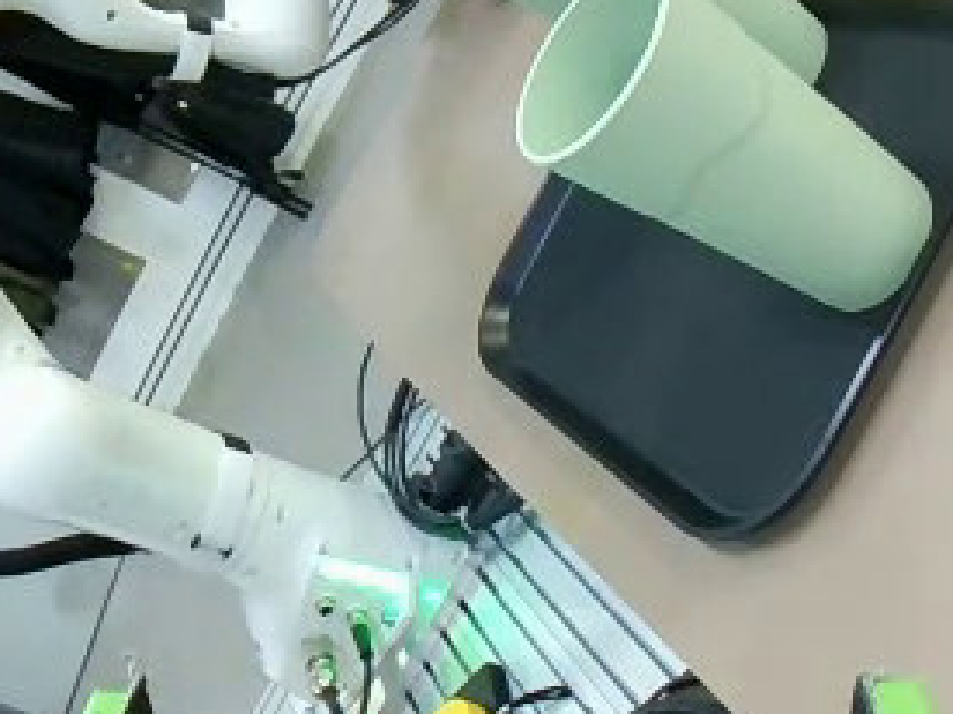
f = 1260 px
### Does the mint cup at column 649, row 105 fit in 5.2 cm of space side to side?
no

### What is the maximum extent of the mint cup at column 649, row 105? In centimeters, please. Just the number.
17.0

